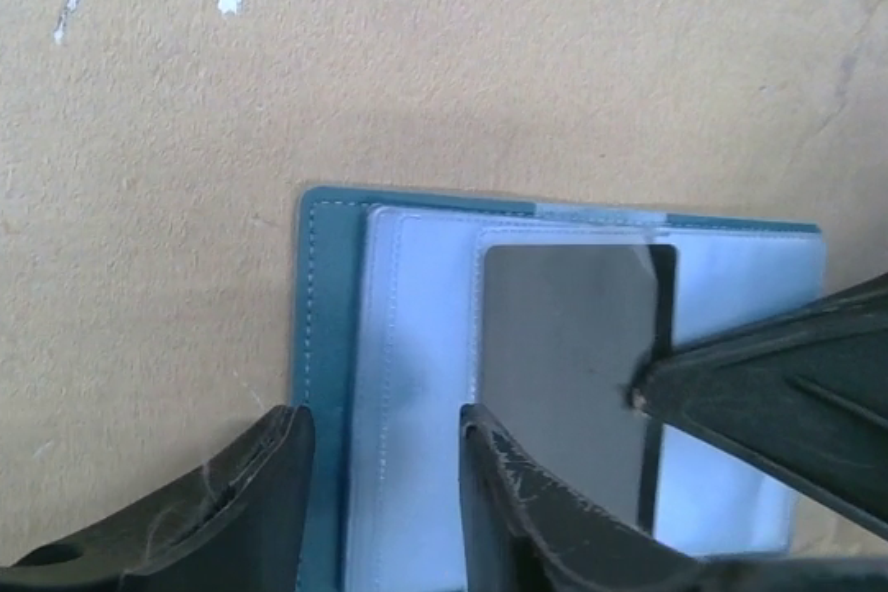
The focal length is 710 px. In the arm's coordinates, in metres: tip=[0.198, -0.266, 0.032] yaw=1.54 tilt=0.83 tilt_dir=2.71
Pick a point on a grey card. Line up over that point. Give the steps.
Grey card: at (558, 361)
Spot straight below the gripper: (354, 402)
Error right in the picture ≈ 0.055 m
Error up in the picture ≈ 0.007 m
Picture right, in the arm's axes = (cos(yaw), sin(yaw)) = (cos(1.54), sin(1.54)) = (0.031, 1.000)
Picture up, in the arm's axes = (-sin(yaw), cos(yaw)) = (-1.000, 0.031)
Move = error right × picture right + error up × picture up = 0.055 × (0.031, 1.000) + 0.007 × (-1.000, 0.031) = (-0.005, 0.055) m
Target = tip + move = (0.198, -0.266) + (-0.005, 0.055) = (0.193, -0.211) m
Distance to move = √((-0.005)² + 0.055²) = 0.055 m
Lined up before moving (within 0.02 m)? 0.055 ≥ 0.02, so no
